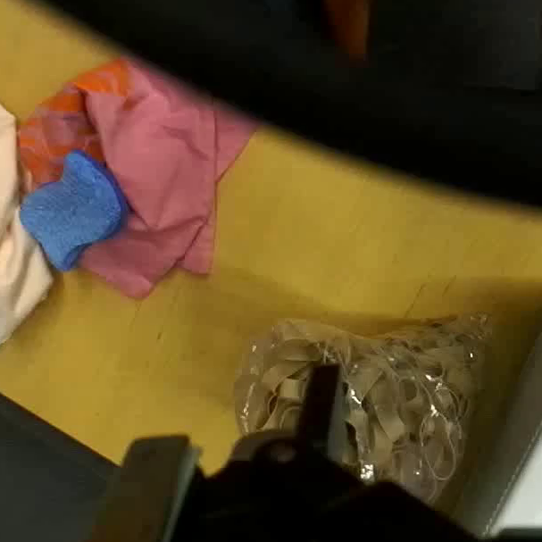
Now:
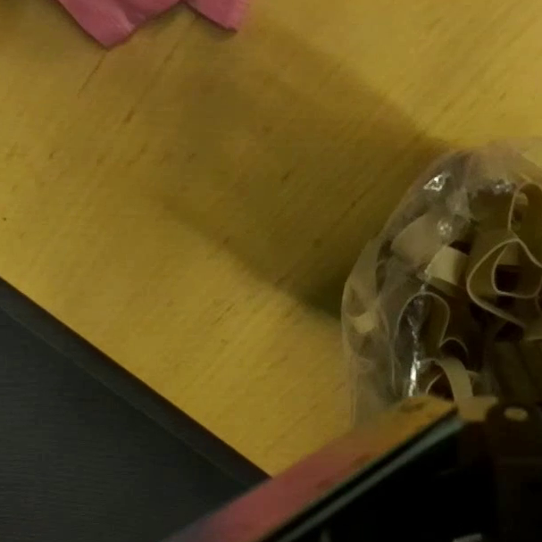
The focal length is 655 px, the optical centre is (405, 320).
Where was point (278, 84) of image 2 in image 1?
[238, 299]
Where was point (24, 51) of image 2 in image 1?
[96, 311]
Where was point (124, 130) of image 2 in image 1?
[157, 345]
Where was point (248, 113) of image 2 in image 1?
[225, 320]
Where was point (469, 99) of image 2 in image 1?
[350, 283]
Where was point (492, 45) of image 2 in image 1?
[354, 250]
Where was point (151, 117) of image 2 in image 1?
[171, 334]
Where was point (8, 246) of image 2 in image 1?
[100, 433]
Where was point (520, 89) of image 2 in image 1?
[378, 271]
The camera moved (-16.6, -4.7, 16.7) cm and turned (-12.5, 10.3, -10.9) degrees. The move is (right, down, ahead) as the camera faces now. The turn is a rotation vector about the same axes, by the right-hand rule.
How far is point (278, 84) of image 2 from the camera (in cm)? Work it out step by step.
Match in image 1: (238, 299)
Lens distortion: small
Without the rotation = (238, 299) rotated by (12.5, -10.3, 10.9) degrees = (118, 100)
Shift in x = 118 - 278 = -160 px
Pixels from centre = 118 - 405 = -287 px
Depth = (focal length × move right - pixels from centre × move ahead) / shift = (655 × (-16.6) - (-287) × 16.7) / (-160) = (-10873 - (-4792.9)) / (-160) = -6080.1 / (-160) = 38.0 cm
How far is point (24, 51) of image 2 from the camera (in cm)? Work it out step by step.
Match in image 1: (96, 311)
Lens distortion: small
Without the rotation = (96, 311) rotated by (12.5, -10.3, 10.9) degrees = (-56, 75)
Shift in x = -56 - 24 = -80 px
Pixels from centre = -56 - 405 = -461 px
Depth = (focal length × move right - pixels from centre × move ahead) / shift = (655 × (-16.6) - (-461) × 16.7) / (-80) = (-10873 - (-7698.7)) / (-80) = -3174.3 / (-80) = 39.7 cm
